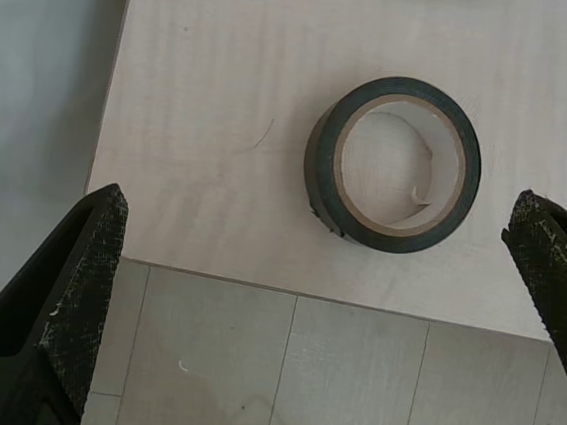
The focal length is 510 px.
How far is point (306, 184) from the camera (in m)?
0.171
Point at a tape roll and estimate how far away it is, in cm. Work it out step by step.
Position in the image: (399, 96)
Opposite edges: (311, 135), (476, 190)
Span in the image = √((476 - 311)² + (190 - 135)²) = 174 px
Actual span ≈ 5.8 cm
Depth = focal length × actual span / span in the image = 510 × 5.8 / 174 = 17.0 cm
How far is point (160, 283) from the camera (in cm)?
72.3
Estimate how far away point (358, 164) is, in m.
0.177
